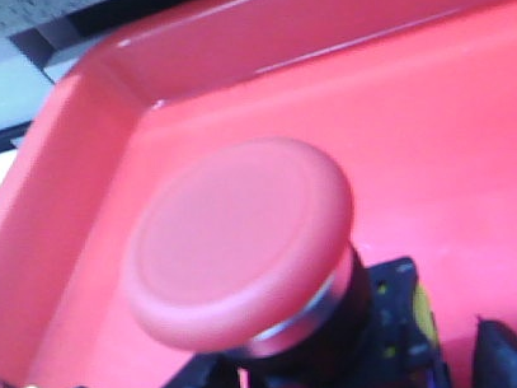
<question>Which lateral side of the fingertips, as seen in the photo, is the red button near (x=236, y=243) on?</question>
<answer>left</answer>
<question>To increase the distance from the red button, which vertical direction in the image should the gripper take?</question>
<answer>down</answer>
